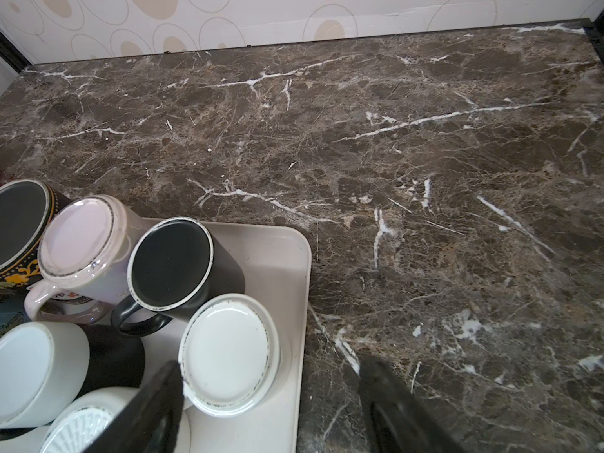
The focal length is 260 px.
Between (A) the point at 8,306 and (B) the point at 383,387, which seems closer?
(B) the point at 383,387

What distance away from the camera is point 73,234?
0.21 meters

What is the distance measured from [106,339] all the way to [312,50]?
1.682 feet

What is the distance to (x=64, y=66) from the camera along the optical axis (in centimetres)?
54.5

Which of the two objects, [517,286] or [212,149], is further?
[212,149]

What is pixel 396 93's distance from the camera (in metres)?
0.41

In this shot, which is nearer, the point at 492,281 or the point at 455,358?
the point at 455,358

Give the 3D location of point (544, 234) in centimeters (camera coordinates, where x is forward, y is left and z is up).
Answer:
(30.7, -25.1, -0.7)

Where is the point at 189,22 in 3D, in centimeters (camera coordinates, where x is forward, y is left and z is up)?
(50.5, 23.1, 39.0)

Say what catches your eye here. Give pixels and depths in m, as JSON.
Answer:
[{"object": "upside-down white mug", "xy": [228, 350], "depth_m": 0.197}]

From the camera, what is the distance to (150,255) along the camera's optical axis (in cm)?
21.9

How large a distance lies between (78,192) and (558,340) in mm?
617

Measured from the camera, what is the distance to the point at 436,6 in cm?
46.7

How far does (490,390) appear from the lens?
25.2cm

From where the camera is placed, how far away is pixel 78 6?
1.598 feet

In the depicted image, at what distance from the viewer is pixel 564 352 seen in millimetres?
261

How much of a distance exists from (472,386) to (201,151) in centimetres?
41.7

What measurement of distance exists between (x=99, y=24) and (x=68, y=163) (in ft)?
1.06
